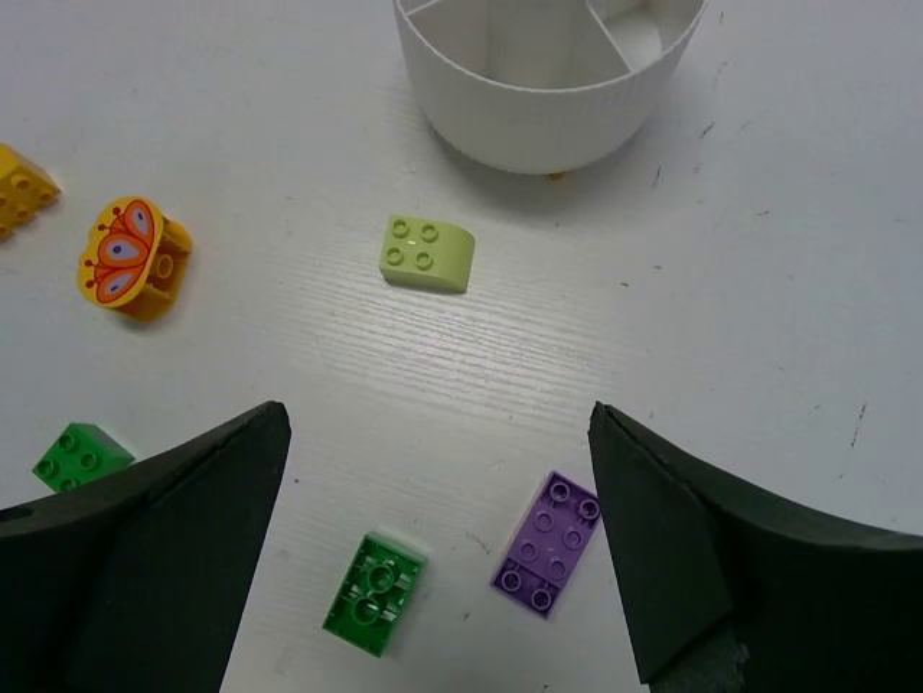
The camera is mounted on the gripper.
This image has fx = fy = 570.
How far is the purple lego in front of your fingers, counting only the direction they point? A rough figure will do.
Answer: 3 centimetres
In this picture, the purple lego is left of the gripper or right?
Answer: right
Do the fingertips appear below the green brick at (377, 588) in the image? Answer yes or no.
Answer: no
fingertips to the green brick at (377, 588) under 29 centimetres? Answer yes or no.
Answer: yes
